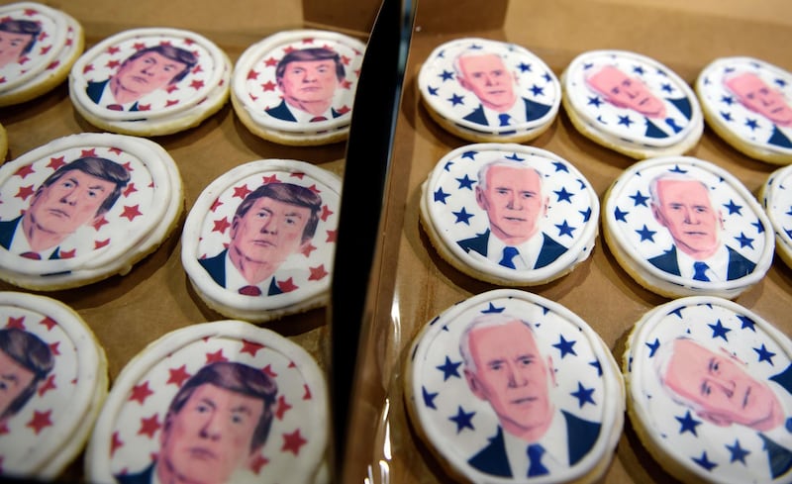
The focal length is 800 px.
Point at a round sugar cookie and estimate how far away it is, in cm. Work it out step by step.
Pixel: (509, 213)
Edge pixels: (422, 195), (596, 231)
Size in pixels = √((596 - 422)² + (231 - 195)²) = 178 px
Real size ≈ 7.5 cm
Distance from the camera = focal length × real size / size in pixels = 800 × 7.5 / 178 = 33.7 cm
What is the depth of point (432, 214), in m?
0.335
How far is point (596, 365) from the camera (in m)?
0.301
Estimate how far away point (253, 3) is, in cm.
42.1
